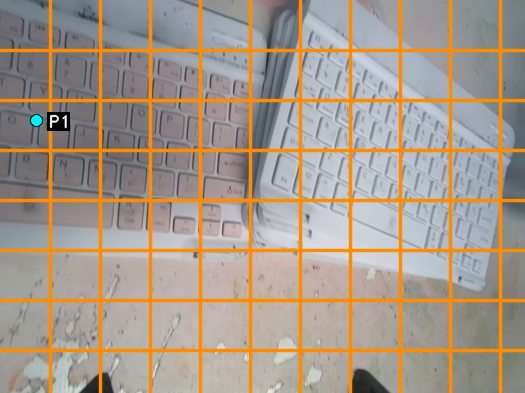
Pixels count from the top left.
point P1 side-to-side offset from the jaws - left 10 cm
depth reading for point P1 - 16 cm
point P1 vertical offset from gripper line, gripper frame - up 5 cm
